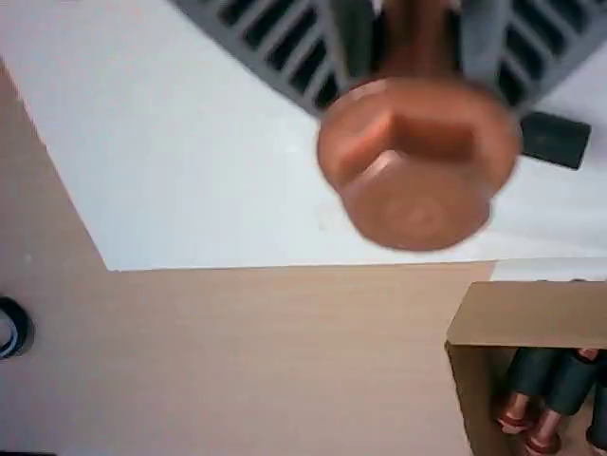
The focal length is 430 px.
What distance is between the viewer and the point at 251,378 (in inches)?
12.10

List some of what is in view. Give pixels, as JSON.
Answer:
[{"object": "copper-coloured bolt", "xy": [417, 161]}, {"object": "box", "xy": [522, 313]}]

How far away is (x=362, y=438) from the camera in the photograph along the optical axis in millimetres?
308

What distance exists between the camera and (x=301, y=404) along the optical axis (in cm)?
30.7

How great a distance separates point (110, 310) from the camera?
307mm

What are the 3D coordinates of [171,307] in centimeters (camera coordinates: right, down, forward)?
(-8.6, 6.0, 30.4)

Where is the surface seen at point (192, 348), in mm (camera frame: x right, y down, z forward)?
(-72, 89, 307)

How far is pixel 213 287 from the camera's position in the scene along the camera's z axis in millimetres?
300

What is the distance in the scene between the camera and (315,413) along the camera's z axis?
308mm

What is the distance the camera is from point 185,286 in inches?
11.87

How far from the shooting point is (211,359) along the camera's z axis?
307mm
